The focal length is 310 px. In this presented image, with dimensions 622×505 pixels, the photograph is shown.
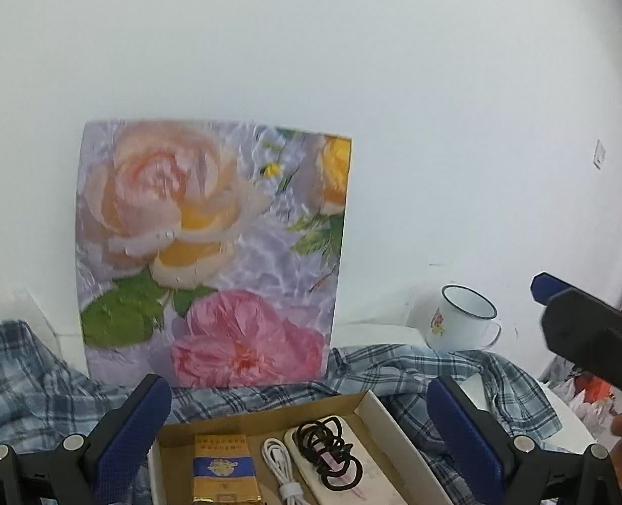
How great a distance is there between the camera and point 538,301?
0.148 m

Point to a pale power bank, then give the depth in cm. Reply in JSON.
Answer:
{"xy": [370, 497], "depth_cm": 21.6}

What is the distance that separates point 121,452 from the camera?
0.198 ft

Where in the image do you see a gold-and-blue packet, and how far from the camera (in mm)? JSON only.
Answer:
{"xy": [222, 472], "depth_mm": 200}

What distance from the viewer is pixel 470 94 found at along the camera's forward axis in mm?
428

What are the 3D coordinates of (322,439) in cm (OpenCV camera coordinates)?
(1.2, 17.6, 25.5)

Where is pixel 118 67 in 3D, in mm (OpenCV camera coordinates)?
(-209, -216, 251)

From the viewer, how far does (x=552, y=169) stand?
1.917 feet

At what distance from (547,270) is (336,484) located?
2.908 ft

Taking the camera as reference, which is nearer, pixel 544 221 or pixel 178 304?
pixel 178 304

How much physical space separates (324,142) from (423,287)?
35.1 centimetres

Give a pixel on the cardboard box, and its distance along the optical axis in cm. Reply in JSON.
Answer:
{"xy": [397, 435], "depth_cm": 27.1}

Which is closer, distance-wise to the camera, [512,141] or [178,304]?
[178,304]

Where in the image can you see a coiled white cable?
[295, 492]

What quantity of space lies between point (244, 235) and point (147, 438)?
25.3 cm

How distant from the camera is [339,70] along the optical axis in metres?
0.349

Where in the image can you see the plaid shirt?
(12,381)

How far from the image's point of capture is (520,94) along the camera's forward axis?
465 mm

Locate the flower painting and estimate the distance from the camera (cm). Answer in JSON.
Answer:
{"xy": [214, 260], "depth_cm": 31.0}

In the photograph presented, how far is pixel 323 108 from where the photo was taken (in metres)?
0.364

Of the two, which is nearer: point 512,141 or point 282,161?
point 282,161

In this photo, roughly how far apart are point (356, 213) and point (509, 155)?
0.372 meters

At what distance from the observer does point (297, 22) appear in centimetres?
30.4
